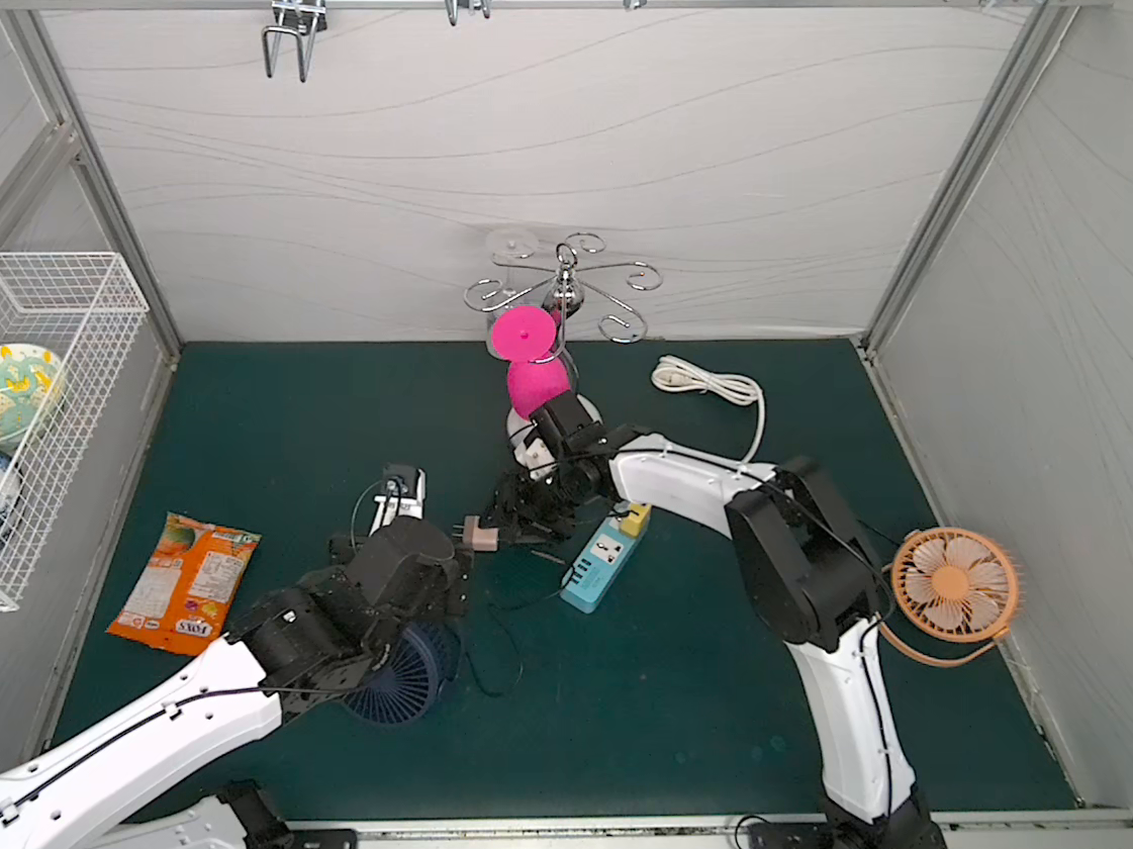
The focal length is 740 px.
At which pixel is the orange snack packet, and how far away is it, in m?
(191, 577), 0.935 m
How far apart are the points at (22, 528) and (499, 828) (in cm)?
55.2
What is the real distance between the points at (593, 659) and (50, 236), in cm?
87.1
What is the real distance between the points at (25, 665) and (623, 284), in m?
0.849
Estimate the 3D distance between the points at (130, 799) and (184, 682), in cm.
7.1
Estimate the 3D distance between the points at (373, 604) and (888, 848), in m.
0.504
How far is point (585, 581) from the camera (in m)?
0.931
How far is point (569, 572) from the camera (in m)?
0.931
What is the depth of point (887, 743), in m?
0.637
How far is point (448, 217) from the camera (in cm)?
110.8
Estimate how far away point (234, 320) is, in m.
1.235
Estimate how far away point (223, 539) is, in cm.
97.8
